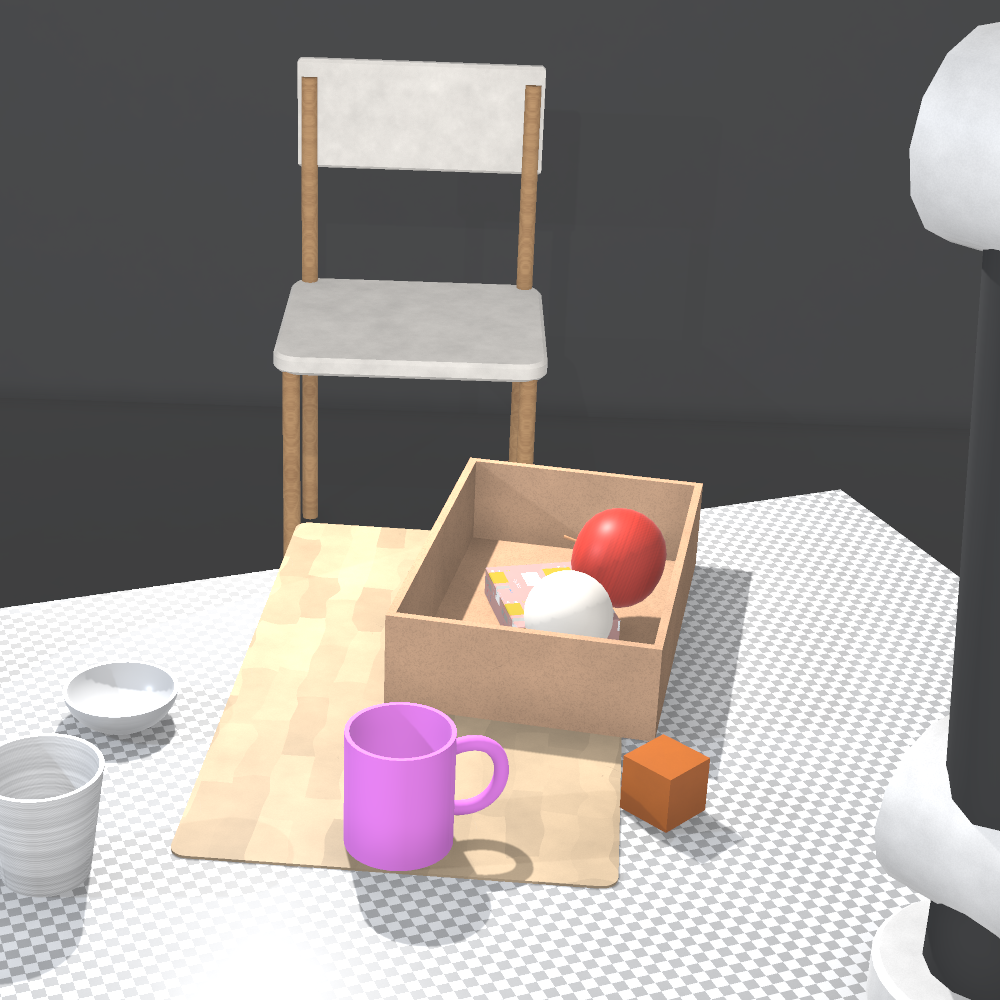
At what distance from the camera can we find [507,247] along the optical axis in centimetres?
396.3

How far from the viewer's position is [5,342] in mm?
4036

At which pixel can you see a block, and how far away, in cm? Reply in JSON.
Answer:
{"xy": [664, 783], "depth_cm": 126.9}

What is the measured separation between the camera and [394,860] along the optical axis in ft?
4.024

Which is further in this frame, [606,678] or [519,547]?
[519,547]

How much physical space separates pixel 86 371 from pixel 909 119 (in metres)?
1.771

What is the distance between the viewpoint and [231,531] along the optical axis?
353.3cm

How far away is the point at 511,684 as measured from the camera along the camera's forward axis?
138.9 centimetres

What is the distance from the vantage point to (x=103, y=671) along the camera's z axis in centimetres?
140.6

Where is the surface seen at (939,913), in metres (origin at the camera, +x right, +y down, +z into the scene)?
(0.248, 0.233, 1.087)

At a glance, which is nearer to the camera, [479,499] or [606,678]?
[606,678]

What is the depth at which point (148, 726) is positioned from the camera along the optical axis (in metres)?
1.360

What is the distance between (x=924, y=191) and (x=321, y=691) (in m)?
0.690

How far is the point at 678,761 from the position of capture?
1285 mm

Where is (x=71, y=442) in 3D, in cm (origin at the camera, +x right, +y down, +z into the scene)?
(-86.2, -11.6, 388.2)

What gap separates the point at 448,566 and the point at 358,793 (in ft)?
1.263

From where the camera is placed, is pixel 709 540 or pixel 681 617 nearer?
pixel 681 617

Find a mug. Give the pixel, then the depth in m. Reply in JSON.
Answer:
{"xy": [408, 792], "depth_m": 1.206}

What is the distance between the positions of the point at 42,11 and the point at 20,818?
2.902 metres
